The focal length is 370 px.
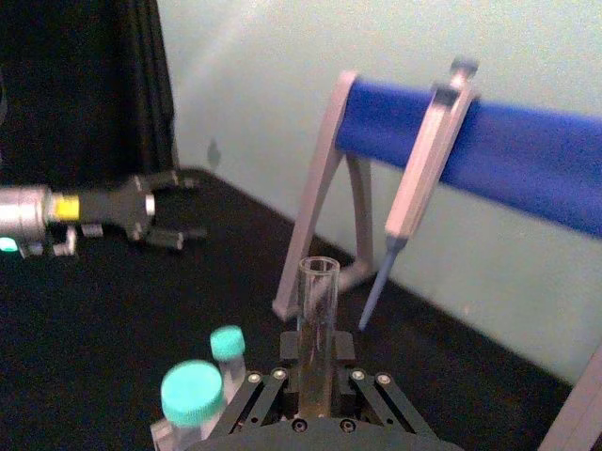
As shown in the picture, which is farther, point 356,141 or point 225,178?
point 225,178

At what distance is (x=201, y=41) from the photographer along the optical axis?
0.744 metres

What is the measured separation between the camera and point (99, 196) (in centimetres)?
38.0

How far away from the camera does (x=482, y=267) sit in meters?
0.421

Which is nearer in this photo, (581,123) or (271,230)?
(581,123)

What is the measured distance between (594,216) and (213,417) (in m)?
0.254

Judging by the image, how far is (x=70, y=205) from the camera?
0.363 meters

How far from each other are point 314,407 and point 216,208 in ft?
1.956

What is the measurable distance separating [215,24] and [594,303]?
71.6cm

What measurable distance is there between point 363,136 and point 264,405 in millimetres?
282

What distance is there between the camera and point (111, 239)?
589 millimetres

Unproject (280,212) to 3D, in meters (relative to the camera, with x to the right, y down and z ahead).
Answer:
(-0.034, -0.024, 0.697)

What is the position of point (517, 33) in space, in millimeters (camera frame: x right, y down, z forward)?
(198, -175, 333)

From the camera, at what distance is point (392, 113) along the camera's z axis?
32.6 cm

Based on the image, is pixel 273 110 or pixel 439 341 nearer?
pixel 439 341

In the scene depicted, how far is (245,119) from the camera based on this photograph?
0.710m

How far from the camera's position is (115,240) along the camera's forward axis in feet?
1.924
